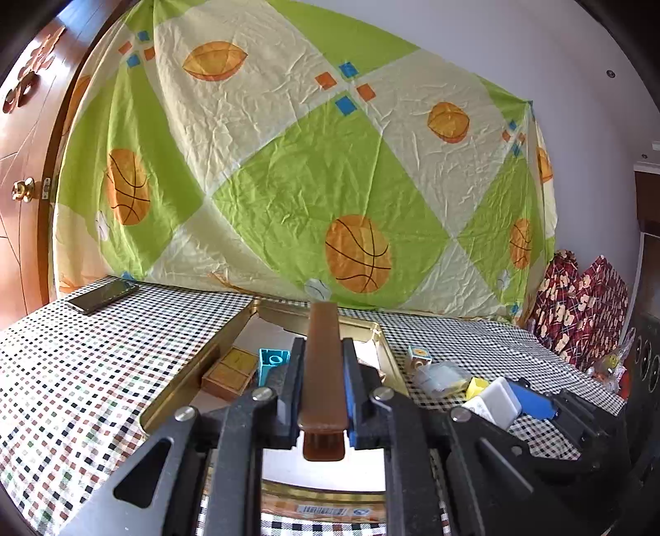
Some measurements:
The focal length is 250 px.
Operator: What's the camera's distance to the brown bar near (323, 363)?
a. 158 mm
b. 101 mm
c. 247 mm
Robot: b
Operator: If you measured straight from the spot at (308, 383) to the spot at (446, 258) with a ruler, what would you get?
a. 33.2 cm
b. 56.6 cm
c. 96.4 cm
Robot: b
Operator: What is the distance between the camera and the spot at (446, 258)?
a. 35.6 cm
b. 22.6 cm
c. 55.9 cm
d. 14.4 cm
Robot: c
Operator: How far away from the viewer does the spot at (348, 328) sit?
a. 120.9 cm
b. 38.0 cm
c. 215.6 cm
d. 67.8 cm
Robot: b
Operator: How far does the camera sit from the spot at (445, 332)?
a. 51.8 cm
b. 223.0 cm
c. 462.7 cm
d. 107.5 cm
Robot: a
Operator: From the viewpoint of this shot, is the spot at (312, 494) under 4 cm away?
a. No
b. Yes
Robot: a
